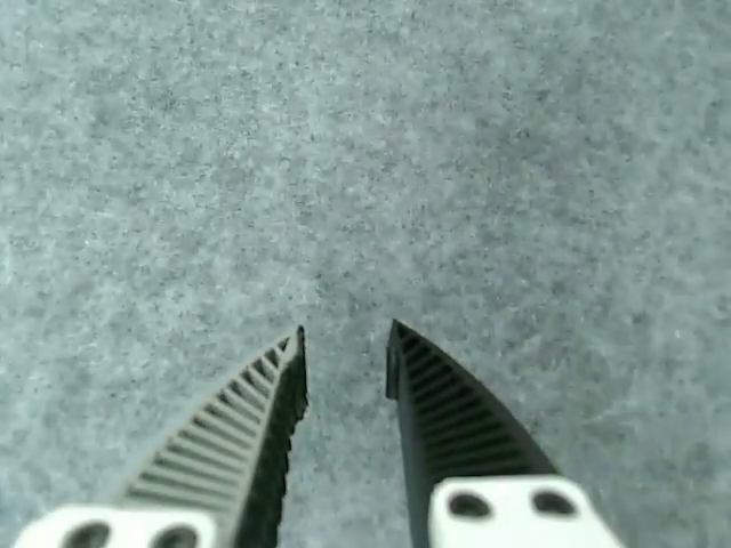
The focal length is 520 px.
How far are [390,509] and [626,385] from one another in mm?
81

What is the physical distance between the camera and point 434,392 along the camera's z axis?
10.2 cm

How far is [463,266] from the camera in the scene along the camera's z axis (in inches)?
6.08

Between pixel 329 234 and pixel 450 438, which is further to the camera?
pixel 329 234

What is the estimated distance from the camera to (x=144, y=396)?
0.462 ft

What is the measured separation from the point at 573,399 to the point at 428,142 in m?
0.089

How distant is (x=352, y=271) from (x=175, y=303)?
0.051 metres

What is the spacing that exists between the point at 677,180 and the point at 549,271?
0.052 meters

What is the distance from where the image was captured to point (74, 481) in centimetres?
13.6

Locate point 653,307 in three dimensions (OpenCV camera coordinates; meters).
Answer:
(0.093, 0.012, 0.163)

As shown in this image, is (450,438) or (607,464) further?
(607,464)

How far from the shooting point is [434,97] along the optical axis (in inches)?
6.38

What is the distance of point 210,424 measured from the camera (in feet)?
0.302

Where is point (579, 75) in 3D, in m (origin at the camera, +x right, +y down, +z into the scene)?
(0.072, -0.061, 0.167)

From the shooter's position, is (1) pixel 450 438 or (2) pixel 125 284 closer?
(1) pixel 450 438

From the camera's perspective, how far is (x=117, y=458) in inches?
5.43

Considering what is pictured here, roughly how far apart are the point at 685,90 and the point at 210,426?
17.5 centimetres

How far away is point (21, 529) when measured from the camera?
0.134 m

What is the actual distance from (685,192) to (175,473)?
0.166 metres

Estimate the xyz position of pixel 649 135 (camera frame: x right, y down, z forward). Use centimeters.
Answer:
(9.4, -4.2, 16.6)

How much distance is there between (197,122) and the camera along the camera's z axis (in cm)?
15.6
